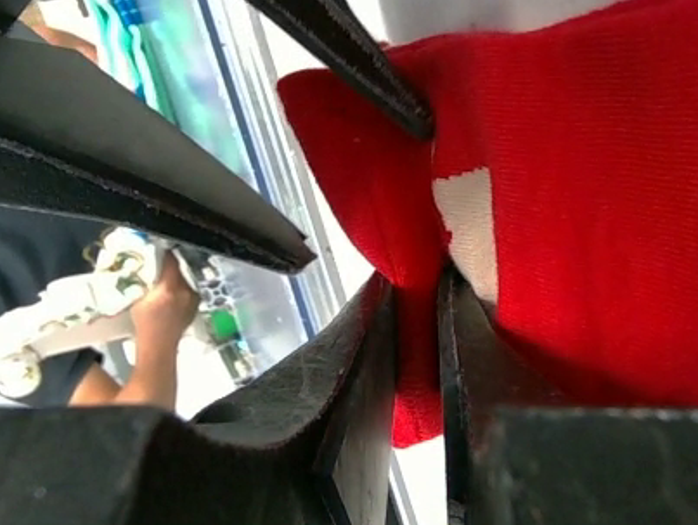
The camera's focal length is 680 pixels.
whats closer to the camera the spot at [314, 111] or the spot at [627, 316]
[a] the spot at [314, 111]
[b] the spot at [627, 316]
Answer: b
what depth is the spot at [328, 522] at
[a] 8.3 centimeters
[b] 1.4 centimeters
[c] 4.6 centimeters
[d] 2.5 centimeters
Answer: a
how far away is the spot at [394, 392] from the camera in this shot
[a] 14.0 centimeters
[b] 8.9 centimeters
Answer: a
